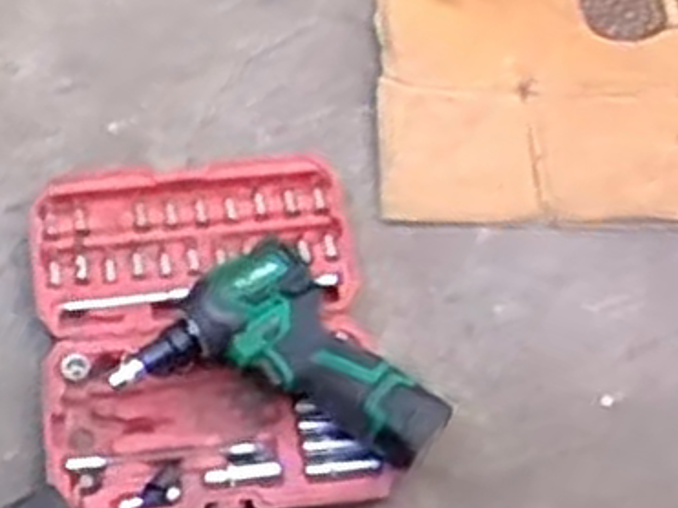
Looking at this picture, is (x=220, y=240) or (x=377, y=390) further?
(x=220, y=240)

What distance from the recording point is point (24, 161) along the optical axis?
114.1 centimetres

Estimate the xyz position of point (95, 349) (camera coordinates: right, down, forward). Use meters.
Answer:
(-0.183, 0.072, 1.018)

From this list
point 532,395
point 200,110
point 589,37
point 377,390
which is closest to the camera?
point 377,390

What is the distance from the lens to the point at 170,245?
3.586ft

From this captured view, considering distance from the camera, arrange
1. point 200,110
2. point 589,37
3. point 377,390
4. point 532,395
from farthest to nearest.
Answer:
point 589,37 → point 200,110 → point 532,395 → point 377,390

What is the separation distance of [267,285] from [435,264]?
193 mm

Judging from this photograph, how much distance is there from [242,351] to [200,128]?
280 mm

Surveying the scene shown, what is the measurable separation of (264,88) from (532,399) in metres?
0.364

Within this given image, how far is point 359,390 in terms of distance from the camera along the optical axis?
0.957 m

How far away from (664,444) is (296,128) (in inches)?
15.78

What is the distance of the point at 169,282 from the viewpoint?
1069 millimetres

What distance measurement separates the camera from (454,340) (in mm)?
1088

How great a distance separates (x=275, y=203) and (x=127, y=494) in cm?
28.7

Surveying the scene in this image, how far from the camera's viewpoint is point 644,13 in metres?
1.381

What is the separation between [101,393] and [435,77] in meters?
0.442

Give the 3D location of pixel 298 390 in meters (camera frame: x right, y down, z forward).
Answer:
(-0.029, 0.099, 0.990)

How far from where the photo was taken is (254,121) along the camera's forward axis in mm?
1195

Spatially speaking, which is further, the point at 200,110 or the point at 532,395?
the point at 200,110

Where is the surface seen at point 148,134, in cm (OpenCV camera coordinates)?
(-16.4, -10.3, 117.5)

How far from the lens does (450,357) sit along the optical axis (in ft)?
3.541

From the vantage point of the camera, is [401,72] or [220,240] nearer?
[220,240]

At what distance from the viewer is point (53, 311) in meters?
1.046
